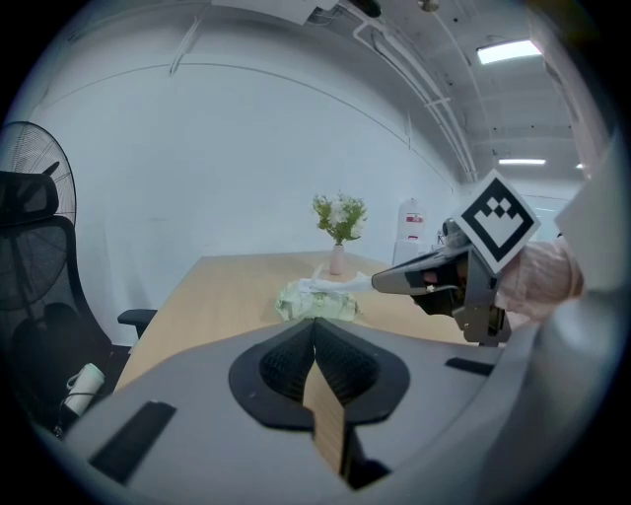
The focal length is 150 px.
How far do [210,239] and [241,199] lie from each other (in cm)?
29.4

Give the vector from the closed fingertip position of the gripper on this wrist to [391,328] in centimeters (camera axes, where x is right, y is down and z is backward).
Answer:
(15.4, 11.4, -16.2)

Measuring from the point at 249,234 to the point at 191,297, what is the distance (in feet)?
1.926

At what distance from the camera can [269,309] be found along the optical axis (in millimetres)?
334

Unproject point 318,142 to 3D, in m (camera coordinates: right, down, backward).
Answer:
(0.029, -0.809, -0.975)

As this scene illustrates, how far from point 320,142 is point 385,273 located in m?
1.176

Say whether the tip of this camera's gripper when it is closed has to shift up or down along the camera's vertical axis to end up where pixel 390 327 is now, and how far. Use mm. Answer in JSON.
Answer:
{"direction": "down", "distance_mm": 113}

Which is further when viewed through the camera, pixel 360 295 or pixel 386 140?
pixel 386 140

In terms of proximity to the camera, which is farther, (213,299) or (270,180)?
(270,180)

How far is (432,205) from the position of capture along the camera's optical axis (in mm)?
2130

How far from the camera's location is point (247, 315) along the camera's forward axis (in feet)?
0.985

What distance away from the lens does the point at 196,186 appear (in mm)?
668

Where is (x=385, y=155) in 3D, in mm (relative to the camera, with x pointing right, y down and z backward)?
(765, -1024, -1358)

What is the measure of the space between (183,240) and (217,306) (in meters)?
0.655

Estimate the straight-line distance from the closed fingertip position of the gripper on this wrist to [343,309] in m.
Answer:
0.203

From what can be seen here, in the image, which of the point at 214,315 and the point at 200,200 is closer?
the point at 214,315

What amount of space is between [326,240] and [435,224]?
2443mm

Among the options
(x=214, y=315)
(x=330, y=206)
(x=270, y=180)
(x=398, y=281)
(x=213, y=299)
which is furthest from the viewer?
(x=270, y=180)

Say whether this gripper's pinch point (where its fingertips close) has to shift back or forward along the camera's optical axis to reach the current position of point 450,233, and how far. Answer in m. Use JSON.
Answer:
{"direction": "forward", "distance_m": 0.029}

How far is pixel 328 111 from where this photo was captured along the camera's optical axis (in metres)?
0.964

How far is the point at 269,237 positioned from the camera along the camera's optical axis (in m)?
0.933

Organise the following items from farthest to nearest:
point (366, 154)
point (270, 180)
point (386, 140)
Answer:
1. point (386, 140)
2. point (366, 154)
3. point (270, 180)

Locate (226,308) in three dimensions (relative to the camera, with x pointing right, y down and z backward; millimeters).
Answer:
(-214, 141, -314)

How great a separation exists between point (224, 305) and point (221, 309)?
0.059 feet

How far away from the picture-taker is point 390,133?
1.367 m

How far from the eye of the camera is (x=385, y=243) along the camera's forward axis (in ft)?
5.061

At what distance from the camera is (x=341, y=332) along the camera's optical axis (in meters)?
0.085
